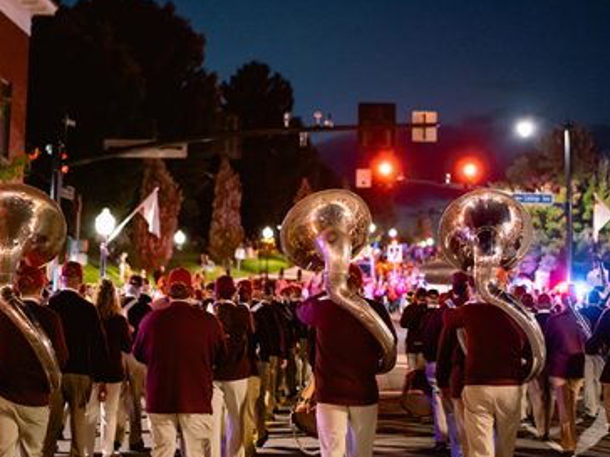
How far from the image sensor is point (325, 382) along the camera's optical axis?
9572 mm

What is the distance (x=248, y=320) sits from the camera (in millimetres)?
12133

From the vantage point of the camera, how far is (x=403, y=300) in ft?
189

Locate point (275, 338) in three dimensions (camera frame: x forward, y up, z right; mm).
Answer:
(14750, -1344, -356)

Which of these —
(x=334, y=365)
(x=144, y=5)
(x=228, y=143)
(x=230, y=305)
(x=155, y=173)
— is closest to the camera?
(x=334, y=365)

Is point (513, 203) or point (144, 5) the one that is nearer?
point (513, 203)

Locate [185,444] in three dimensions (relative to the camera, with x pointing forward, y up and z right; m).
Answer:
(9.73, -1.72, -0.96)

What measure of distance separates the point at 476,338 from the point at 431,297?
1160 cm

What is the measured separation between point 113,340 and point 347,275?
3.94 metres

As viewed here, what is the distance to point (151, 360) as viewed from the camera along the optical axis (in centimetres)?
964

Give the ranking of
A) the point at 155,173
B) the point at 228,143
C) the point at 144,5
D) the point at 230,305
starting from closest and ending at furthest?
the point at 230,305, the point at 228,143, the point at 155,173, the point at 144,5

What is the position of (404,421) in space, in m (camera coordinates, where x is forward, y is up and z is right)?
(18.42, -2.93, 1.52)

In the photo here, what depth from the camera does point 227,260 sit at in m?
73.1

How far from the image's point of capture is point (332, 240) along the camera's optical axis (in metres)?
10.4

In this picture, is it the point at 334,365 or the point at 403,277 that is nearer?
the point at 334,365

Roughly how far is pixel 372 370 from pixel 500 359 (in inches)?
40.1

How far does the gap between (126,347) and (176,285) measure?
4.07 meters

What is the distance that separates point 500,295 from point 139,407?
6.46 m

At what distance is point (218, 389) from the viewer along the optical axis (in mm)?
11436

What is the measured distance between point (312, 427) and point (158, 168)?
1878 inches

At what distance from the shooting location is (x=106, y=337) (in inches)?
494

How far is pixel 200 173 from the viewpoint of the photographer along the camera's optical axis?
69290 mm

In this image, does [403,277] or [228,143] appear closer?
[228,143]
